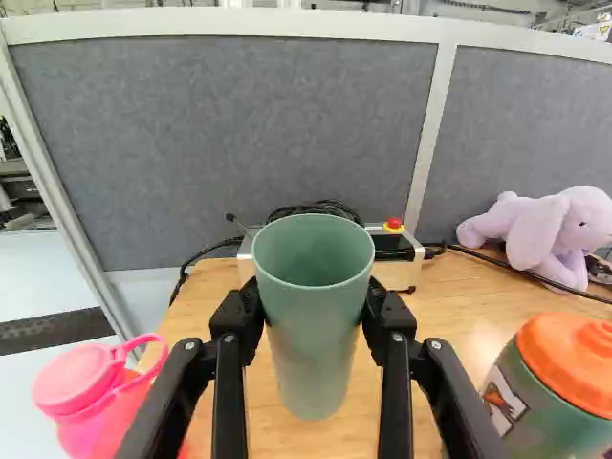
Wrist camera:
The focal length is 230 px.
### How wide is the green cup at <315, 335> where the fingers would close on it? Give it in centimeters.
My estimate is 6 centimeters.

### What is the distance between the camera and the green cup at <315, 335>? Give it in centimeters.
About 13 centimeters from the camera.

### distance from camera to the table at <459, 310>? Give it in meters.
About 0.42 meters from the camera.

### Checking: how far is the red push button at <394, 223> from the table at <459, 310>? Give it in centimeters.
They're about 20 centimeters apart.

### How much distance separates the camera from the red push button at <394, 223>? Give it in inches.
19 inches.

